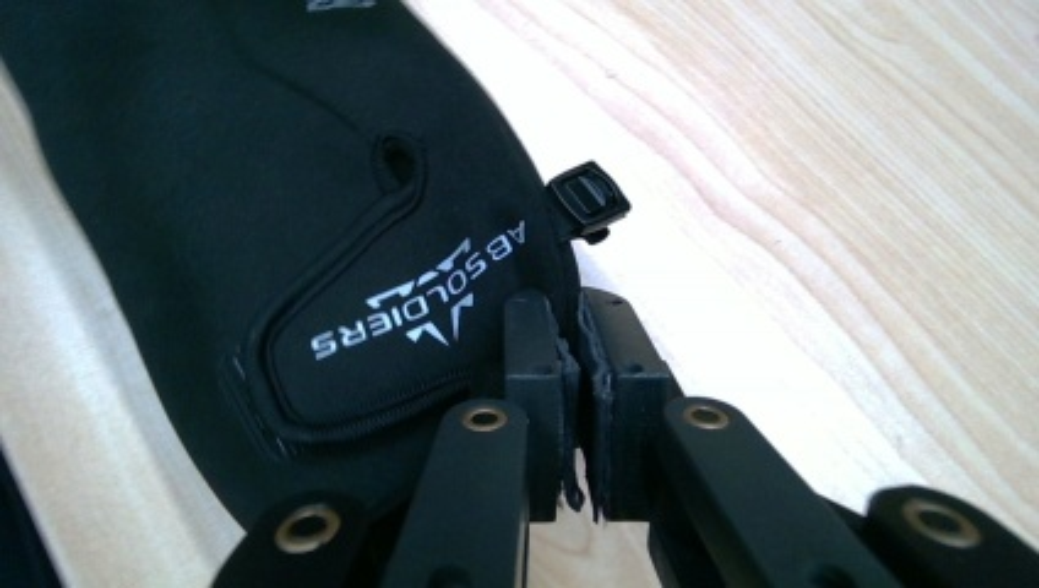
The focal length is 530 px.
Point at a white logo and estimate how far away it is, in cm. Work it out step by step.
Pixel: (405, 307)
Endpoints: (413, 279), (451, 342)
Span in pixels = sqrt((451 - 413)**2 + (342 - 279)**2) = 74 px
Physical span ~ 1.4 cm
Distance = focal length * physical span / span in pixels = 530 * 1.4 / 74 = 10.0 cm
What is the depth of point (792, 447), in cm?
17.0
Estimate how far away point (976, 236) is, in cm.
20.2
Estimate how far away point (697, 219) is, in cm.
19.4
